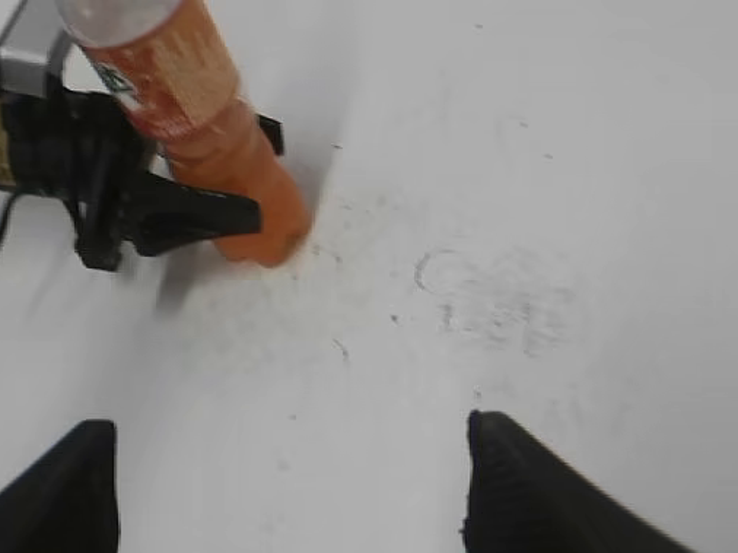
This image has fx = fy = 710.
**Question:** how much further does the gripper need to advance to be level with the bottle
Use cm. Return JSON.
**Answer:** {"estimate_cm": 23.0}

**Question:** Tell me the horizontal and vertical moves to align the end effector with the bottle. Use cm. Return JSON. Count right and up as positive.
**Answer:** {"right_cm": -5.3, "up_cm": 5.1}

